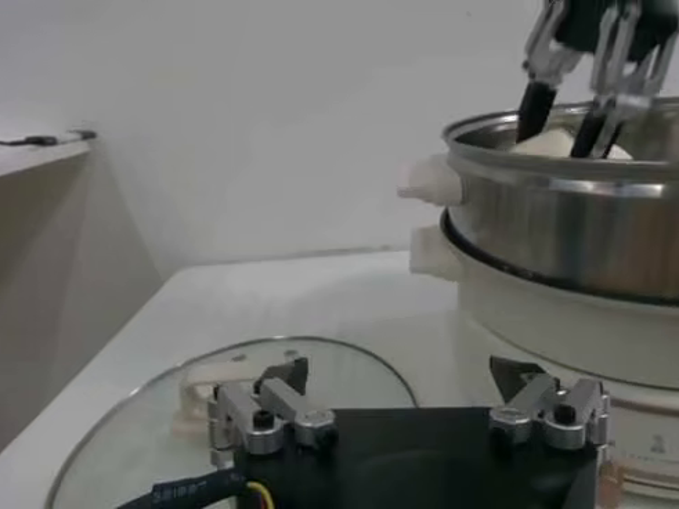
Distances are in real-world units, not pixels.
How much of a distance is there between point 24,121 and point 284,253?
1.346ft

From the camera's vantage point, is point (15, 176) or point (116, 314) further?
point (116, 314)

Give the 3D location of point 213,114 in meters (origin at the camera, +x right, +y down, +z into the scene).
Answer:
(-0.177, -0.198, 0.659)

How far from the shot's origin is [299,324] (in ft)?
1.765

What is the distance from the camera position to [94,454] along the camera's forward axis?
0.381 m

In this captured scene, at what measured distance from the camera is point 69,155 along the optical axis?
0.642 meters

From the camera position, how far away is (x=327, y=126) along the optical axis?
654 mm

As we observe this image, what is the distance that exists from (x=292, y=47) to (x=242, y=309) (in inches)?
13.89

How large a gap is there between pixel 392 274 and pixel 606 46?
42.2 cm

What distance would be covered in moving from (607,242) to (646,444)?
129 millimetres

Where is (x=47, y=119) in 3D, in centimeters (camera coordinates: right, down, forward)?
(-41.3, -19.1, 67.8)

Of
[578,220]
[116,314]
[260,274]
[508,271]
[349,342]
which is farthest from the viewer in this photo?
[116,314]

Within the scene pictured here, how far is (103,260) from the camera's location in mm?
759

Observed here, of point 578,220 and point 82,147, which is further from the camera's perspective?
point 82,147

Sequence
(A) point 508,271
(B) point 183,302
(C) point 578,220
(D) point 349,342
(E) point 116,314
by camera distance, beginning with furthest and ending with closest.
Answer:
(E) point 116,314
(B) point 183,302
(D) point 349,342
(A) point 508,271
(C) point 578,220

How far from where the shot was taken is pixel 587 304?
23.9 centimetres

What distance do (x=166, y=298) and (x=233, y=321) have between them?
14.1 cm

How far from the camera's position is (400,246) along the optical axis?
2.340 feet

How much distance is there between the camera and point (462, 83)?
61.7 cm

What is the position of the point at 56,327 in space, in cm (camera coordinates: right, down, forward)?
(-48.3, 12.4, 81.2)

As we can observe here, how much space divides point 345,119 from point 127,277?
1.432 ft

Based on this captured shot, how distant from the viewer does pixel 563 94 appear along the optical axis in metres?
0.616

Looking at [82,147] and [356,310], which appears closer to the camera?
[356,310]
